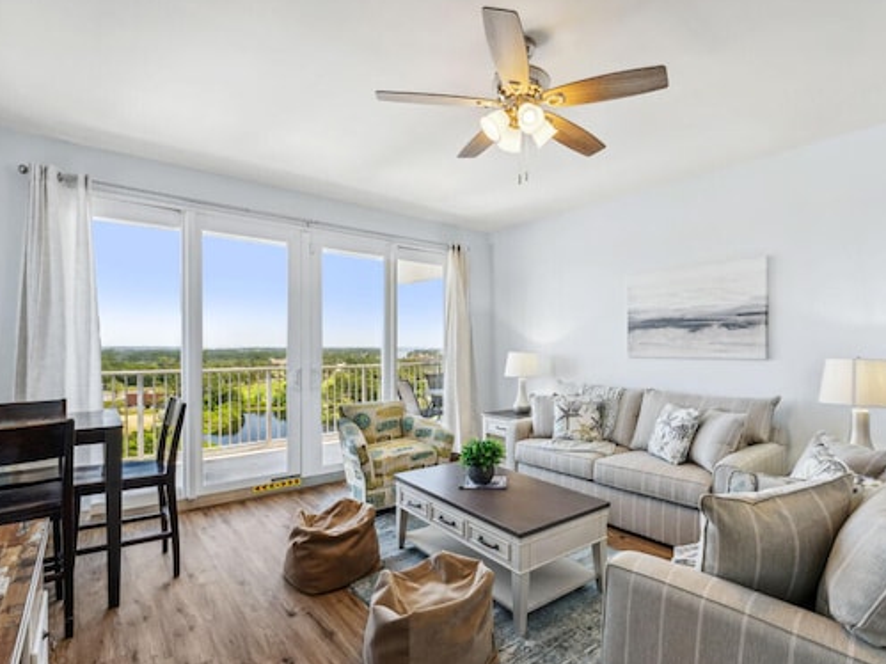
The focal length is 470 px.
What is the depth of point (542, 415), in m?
4.062
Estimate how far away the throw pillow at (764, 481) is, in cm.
200.6
